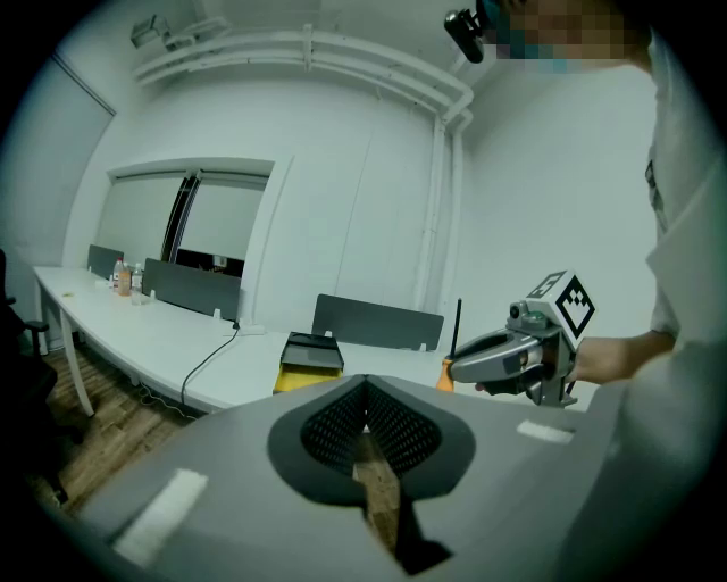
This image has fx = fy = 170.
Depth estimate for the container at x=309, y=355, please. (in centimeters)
55.9 centimeters
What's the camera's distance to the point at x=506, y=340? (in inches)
7.0 inches
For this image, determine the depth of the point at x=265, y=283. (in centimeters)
92.9 centimeters
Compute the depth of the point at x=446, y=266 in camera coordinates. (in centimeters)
112.0 centimeters
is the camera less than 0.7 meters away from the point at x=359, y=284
no
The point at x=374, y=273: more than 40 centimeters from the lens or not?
yes
